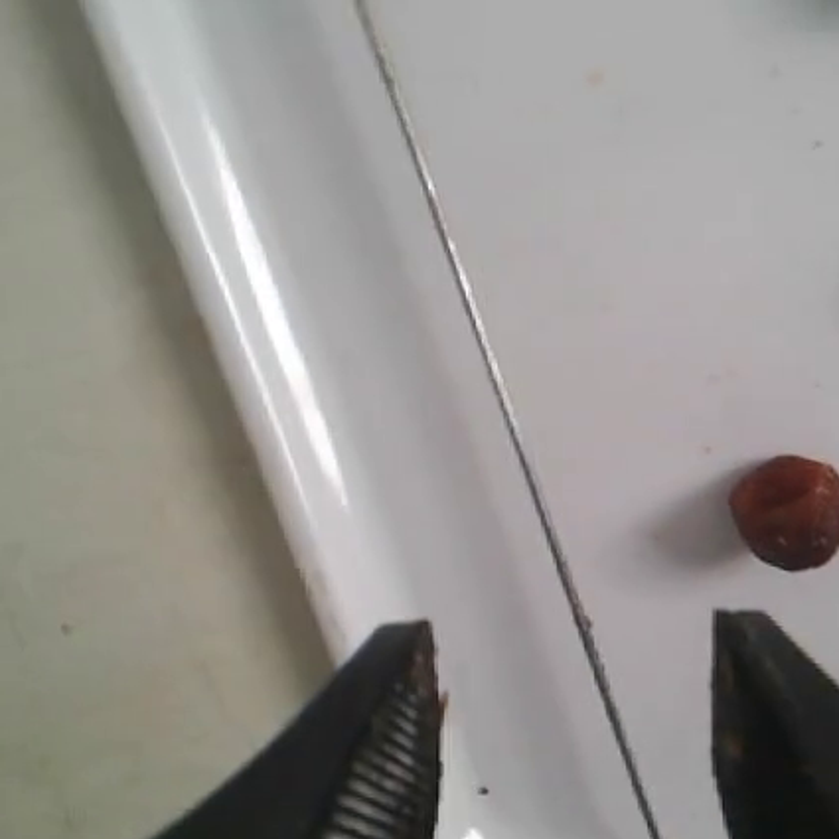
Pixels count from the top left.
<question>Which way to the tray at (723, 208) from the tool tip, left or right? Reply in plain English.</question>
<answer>For the tray, it's right.</answer>
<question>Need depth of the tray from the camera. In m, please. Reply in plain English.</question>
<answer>Close to 0.206 m.</answer>
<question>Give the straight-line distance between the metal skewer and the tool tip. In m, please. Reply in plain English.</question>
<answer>approx 0.104 m</answer>
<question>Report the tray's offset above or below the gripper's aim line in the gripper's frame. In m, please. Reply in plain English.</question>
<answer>Estimate: 0.043 m up.</answer>
